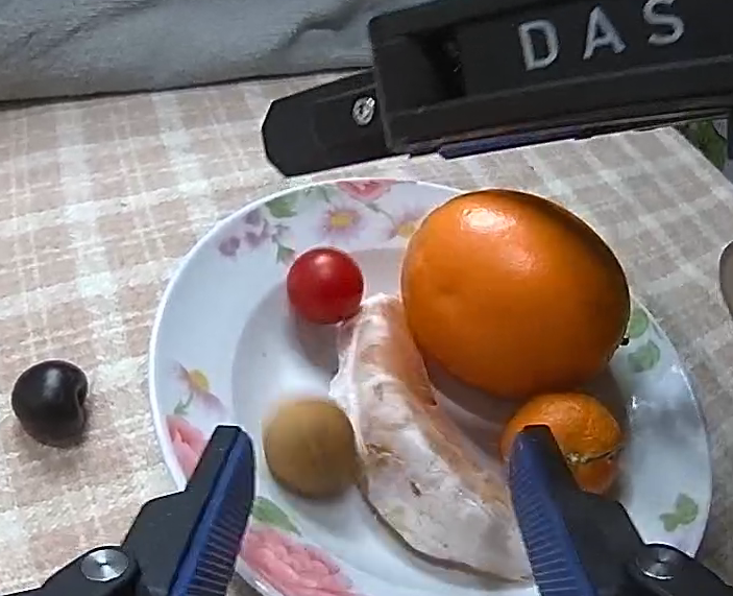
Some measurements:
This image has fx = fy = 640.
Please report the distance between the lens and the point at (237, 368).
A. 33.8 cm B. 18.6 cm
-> B. 18.6 cm
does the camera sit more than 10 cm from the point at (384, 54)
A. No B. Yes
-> A. No
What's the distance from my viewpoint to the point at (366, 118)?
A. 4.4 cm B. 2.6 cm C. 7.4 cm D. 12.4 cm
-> D. 12.4 cm
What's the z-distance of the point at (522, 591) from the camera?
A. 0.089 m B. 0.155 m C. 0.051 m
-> B. 0.155 m
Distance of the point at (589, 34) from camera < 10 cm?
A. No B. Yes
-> B. Yes
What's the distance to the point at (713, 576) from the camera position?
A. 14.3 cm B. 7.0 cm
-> B. 7.0 cm
